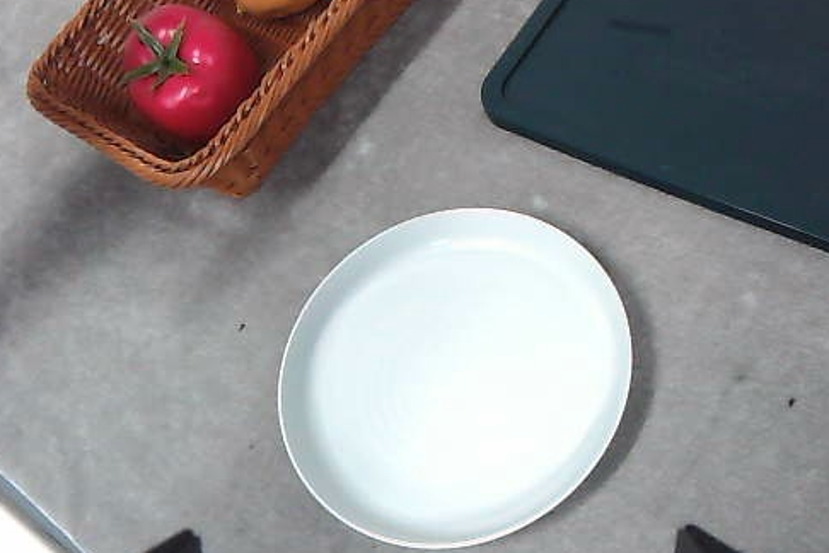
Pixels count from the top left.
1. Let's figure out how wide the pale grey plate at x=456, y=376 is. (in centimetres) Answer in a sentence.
To fit around the pale grey plate at x=456, y=376, the fingers should spread 18.7 centimetres.
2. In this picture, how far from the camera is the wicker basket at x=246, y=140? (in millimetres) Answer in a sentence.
The distance from the camera to the wicker basket at x=246, y=140 is 441 millimetres.
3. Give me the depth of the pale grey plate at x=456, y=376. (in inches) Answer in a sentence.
From the lens, the pale grey plate at x=456, y=376 is about 15.9 inches away.
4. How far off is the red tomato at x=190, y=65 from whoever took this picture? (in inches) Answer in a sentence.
In camera coordinates, the red tomato at x=190, y=65 has a depth of 17.9 inches.
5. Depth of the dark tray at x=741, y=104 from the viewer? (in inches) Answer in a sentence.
Seen from the camera, the dark tray at x=741, y=104 lies at a depth of 16.4 inches.
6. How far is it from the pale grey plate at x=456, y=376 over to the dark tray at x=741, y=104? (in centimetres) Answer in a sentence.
Between the pale grey plate at x=456, y=376 and the dark tray at x=741, y=104, the distance is 21.2 centimetres.
